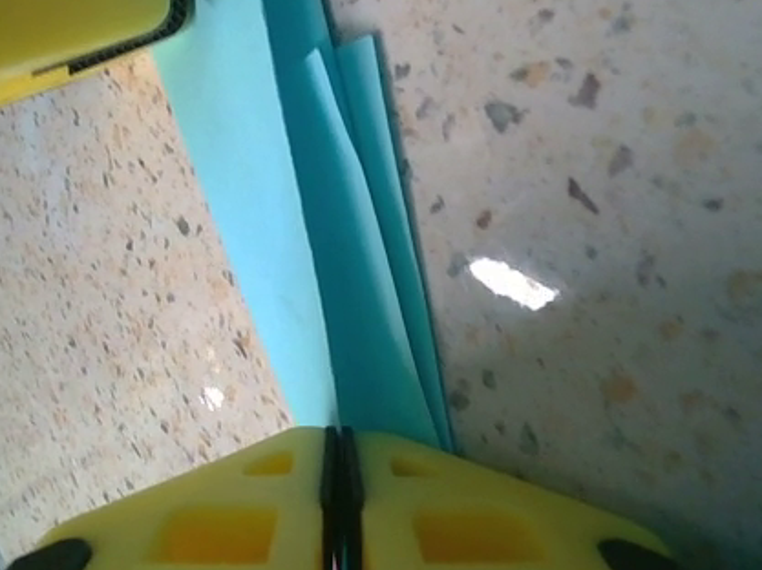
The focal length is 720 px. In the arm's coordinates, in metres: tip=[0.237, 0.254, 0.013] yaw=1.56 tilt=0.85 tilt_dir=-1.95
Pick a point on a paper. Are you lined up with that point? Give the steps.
Paper: pixel (295, 156)
Where the gripper would land, going straight down: (381, 444)
Offset right in the image ≈ -0.010 m
Offset up in the image ≈ 0.039 m
Image right, in the arm's axes = (cos(yaw), sin(yaw)) = (cos(1.56), sin(1.56)) = (0.011, 1.000)
Image up, in the arm's axes = (-sin(yaw), cos(yaw)) = (-1.000, 0.011)
Move = offset right × image right + offset up × image up = -0.010 × (0.011, 1.000) + 0.039 × (-1.000, 0.011) = (-0.039, -0.010) m
New position = tip + move = (0.237, 0.254) + (-0.039, -0.010) = (0.198, 0.244) m
Length of the move = √((-0.039)² + (-0.010)²) = 0.040 m
Lined up (within 0.02 m)? 0.040 ≥ 0.02, so no
